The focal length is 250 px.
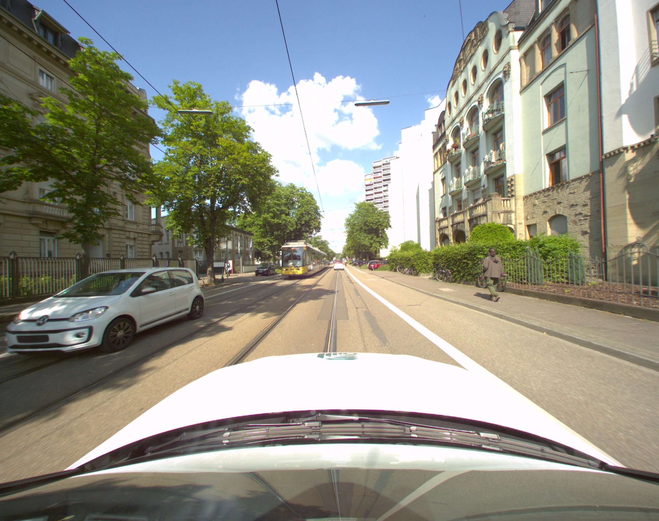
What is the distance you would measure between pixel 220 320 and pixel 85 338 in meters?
2.99

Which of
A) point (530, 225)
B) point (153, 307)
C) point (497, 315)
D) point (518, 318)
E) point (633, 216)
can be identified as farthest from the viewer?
point (530, 225)

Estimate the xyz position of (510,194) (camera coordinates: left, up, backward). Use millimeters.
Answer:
(-12064, 4386, -16902)

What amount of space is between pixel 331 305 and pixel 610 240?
1294 centimetres

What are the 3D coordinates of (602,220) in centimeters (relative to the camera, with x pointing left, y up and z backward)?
(-1241, 176, -1141)

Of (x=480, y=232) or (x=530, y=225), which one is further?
(x=530, y=225)

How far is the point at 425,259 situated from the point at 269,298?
13.7m

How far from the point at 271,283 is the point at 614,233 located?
1878 cm

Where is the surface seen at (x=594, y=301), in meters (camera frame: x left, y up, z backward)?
(-6.52, -1.06, -6.18)

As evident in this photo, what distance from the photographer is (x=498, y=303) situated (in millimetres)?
7550

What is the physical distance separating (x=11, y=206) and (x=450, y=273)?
85.4 feet

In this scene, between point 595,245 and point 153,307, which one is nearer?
point 153,307

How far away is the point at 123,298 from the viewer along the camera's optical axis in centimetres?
465

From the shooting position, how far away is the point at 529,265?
1000 cm

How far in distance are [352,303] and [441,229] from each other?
63.6ft

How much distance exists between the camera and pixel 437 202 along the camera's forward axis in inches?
1213

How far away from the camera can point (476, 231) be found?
13327mm

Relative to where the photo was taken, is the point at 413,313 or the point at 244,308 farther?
the point at 244,308

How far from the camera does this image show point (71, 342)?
3941 mm

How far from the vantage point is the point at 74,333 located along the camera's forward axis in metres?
3.96

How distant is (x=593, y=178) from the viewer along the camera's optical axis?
469 inches

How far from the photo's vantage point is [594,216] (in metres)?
11.9

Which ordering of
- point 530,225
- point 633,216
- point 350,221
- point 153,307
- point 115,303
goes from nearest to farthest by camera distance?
point 115,303, point 153,307, point 633,216, point 530,225, point 350,221
